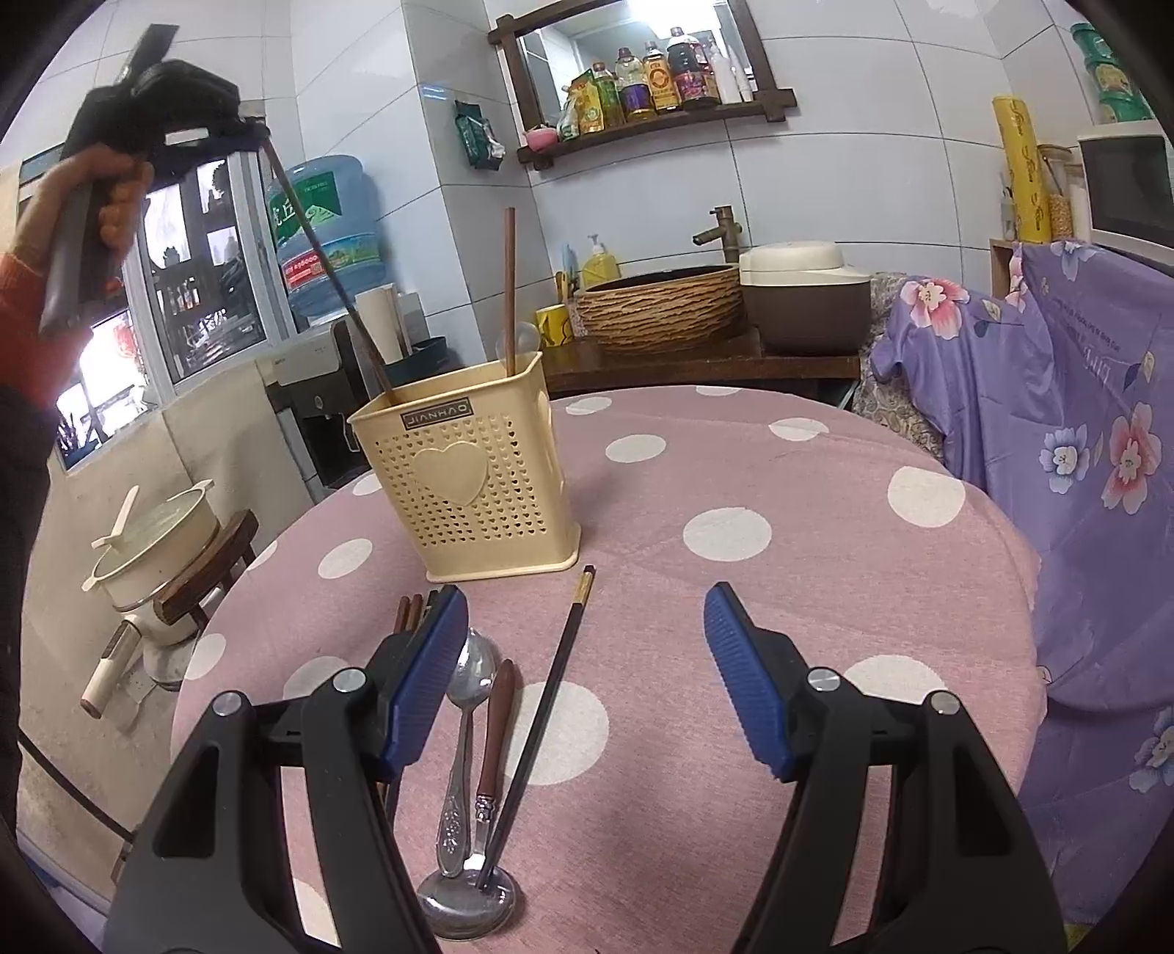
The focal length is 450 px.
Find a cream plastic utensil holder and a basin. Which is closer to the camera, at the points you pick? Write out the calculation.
Cream plastic utensil holder: at (469, 478), depth ≈ 31.3 cm
Basin: at (660, 304), depth ≈ 79.0 cm
Compare the depths: 31.3 < 79.0
Closer: cream plastic utensil holder
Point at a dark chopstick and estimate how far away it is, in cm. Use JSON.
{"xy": [547, 704], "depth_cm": 23.3}
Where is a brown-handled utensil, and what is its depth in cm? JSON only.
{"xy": [493, 742], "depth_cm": 20.9}
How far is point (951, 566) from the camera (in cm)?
23.2
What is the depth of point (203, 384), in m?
0.80
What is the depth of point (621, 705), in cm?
22.6
